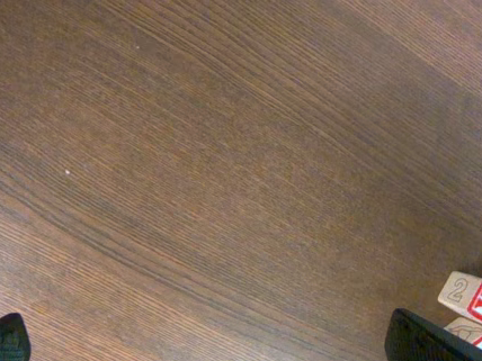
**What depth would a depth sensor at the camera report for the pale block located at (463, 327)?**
Approx. 30.6 cm

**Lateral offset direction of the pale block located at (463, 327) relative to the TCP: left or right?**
Right

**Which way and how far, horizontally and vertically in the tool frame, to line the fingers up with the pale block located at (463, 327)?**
21.5 cm right / 15.7 cm down

